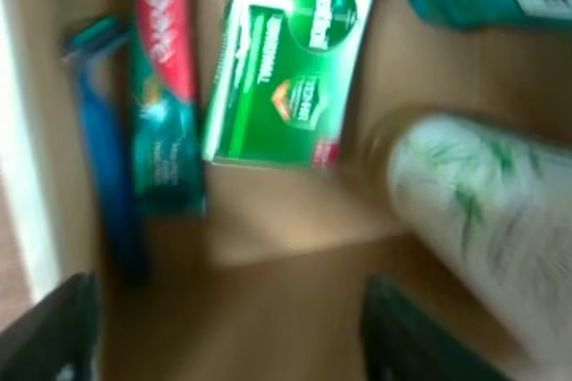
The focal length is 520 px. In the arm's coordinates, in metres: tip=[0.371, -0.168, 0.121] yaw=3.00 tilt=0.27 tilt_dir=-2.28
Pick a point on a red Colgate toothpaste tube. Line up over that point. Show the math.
Red Colgate toothpaste tube: pixel (163, 82)
Where the gripper would land: (189, 135)
Offset right in the picture ≈ -0.010 m
Offset up in the picture ≈ 0.022 m
Picture right, in the arm's axes = (cos(yaw), sin(yaw)) = (cos(3.00), sin(3.00)) = (-0.990, 0.141)
Picture up, in the arm's axes = (-sin(yaw), cos(yaw)) = (-0.141, -0.990)
Move = offset right × picture right + offset up × picture up = -0.010 × (-0.990, 0.141) + 0.022 × (-0.141, -0.990) = (0.007, -0.023) m
Goal = tip + move = (0.371, -0.168) + (0.007, -0.023) = (0.378, -0.191) m
Length of the move = √(0.007² + (-0.023)²) = 0.024 m
Lined up before the move (within 0.02 m)? 0.024 ≥ 0.02, so no
